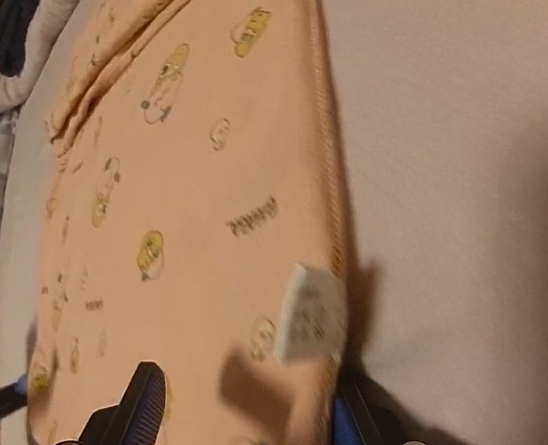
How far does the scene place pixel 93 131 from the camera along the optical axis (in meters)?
0.256

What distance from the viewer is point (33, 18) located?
0.517m

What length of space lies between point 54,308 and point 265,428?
0.733ft

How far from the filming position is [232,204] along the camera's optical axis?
123mm

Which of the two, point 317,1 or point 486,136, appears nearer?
point 486,136

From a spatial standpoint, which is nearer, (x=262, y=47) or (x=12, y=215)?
(x=262, y=47)

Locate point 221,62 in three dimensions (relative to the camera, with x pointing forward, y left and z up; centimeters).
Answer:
(14.3, 1.8, 5.8)

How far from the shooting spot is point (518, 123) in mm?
66

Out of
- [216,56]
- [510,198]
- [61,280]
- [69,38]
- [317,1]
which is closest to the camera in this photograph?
[510,198]

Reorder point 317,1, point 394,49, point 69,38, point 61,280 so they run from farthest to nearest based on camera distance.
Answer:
point 69,38, point 61,280, point 317,1, point 394,49

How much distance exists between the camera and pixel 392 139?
8.7cm

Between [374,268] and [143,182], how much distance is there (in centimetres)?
12.2

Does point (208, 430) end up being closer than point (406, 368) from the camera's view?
No

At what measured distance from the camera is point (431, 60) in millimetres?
82

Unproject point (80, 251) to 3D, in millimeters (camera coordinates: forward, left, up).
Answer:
(230, 114, -15)

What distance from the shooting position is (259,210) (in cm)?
11.2

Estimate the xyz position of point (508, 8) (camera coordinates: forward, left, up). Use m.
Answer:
(0.069, -0.048, 0.044)

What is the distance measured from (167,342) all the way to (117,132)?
0.130 metres

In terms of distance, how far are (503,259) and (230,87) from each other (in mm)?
102

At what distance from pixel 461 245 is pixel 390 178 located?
0.86 inches

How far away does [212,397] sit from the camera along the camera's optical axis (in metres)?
0.111

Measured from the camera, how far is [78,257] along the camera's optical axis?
0.230 metres
